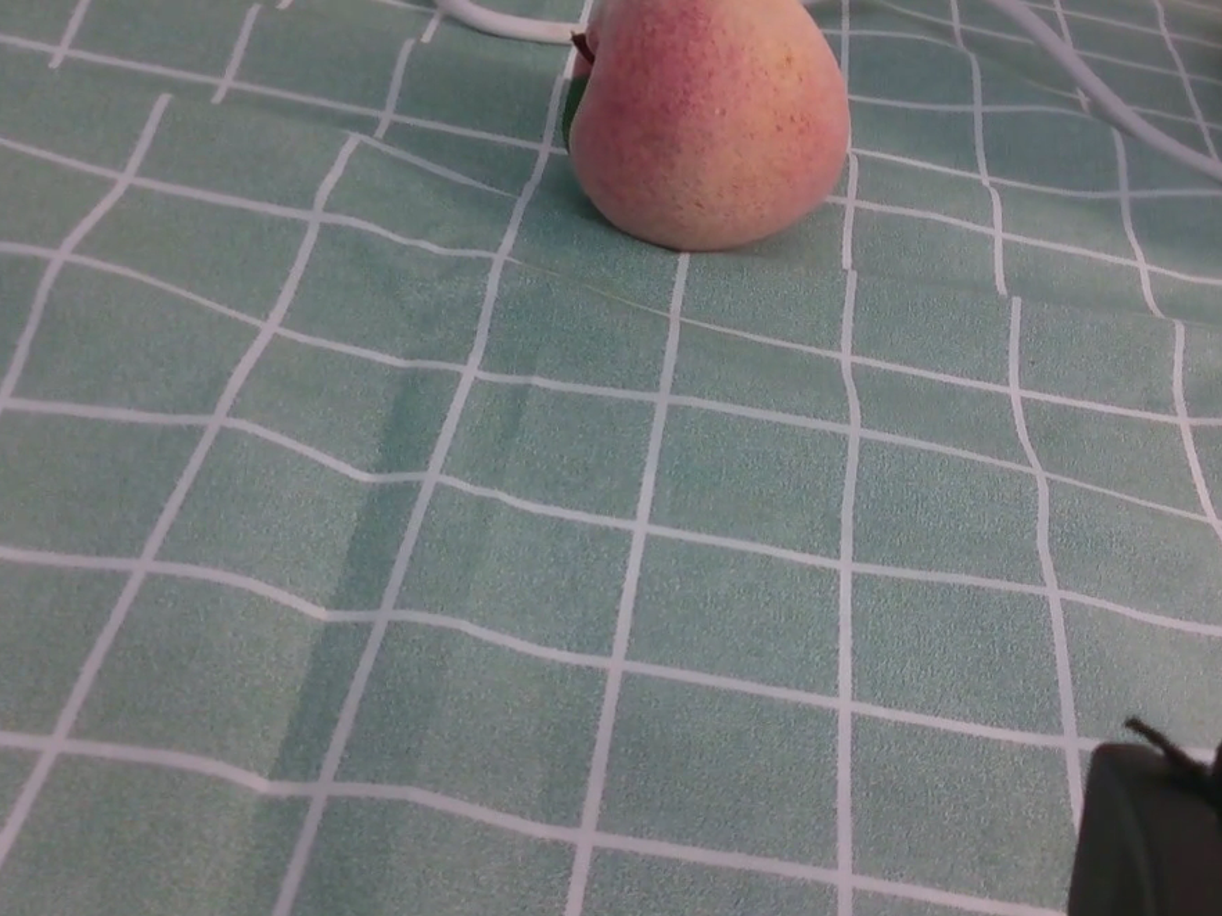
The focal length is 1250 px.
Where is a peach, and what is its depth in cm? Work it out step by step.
Pixel: (710, 94)
Edge pixels: (568, 126), (848, 126)
Span in pixels = 848 − 568 = 280 px
Real span ≈ 7.3 cm
Distance = focal length × real span ÷ span in pixels = 1250 × 7.3 ÷ 280 = 32.6 cm
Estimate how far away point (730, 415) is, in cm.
29.8
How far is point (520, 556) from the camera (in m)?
0.253
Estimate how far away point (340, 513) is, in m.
0.251
